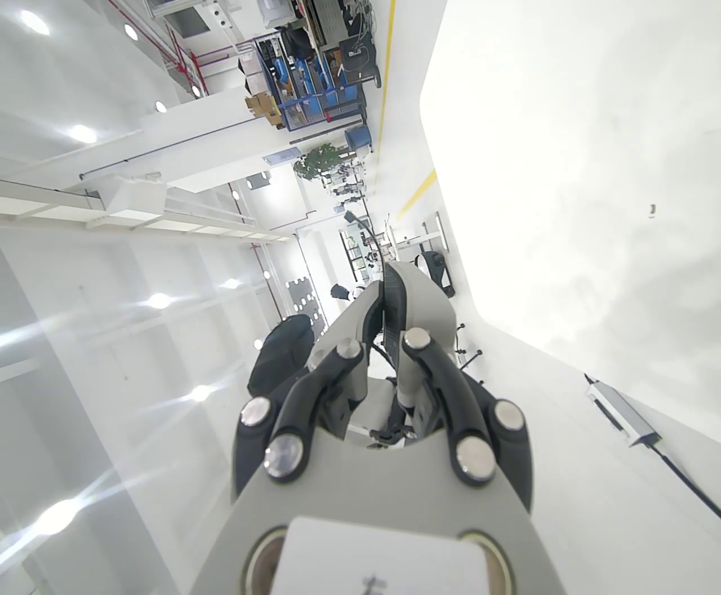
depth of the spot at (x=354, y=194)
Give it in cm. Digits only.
741.3
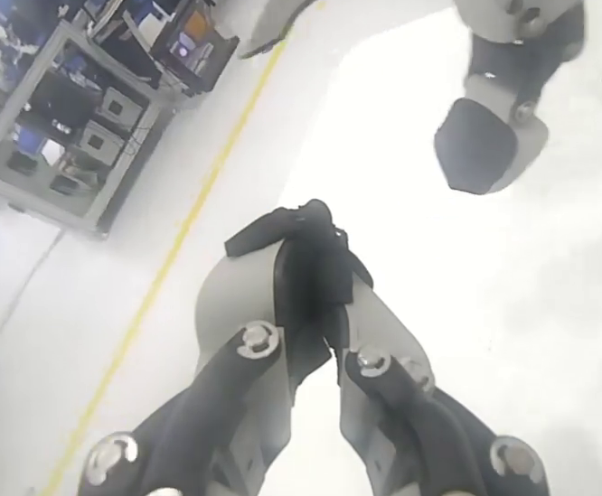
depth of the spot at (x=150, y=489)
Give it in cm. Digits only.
6.6
